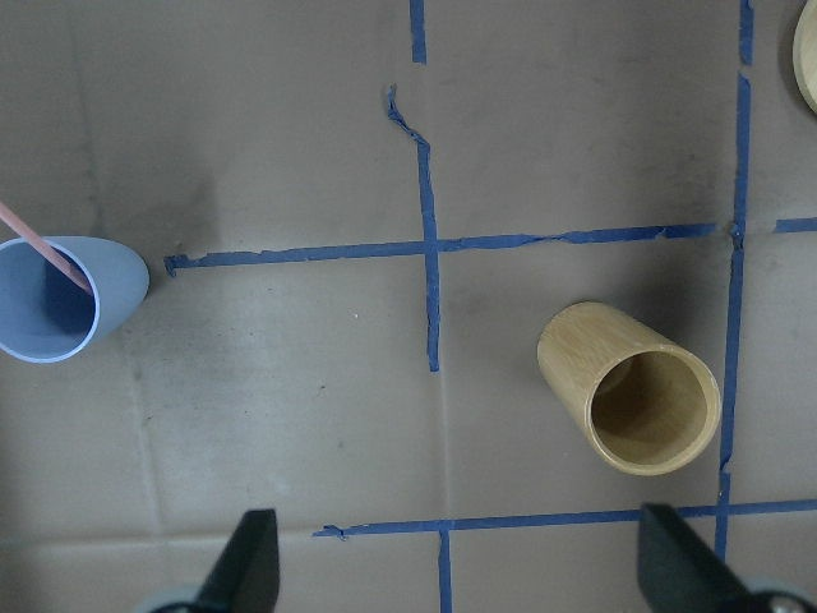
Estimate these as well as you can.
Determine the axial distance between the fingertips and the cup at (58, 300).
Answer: 269 mm.
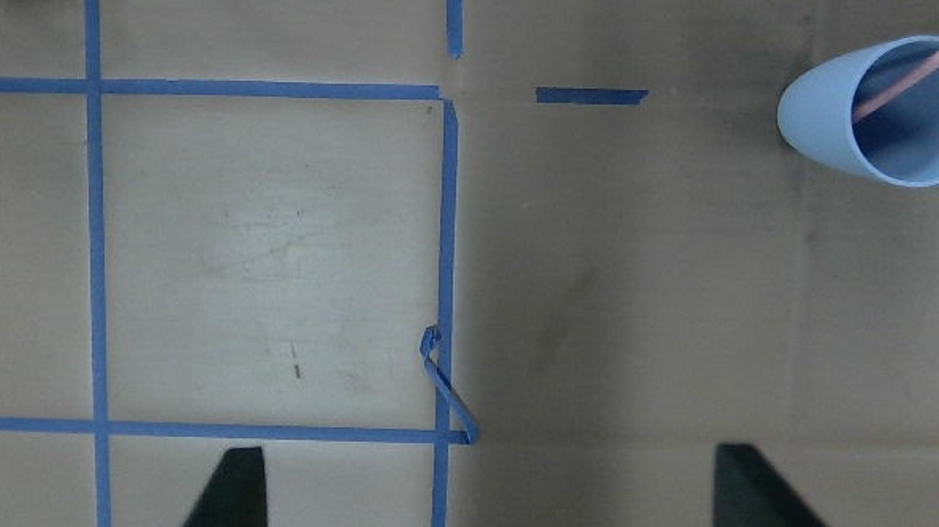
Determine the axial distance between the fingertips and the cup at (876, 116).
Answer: 315 mm.
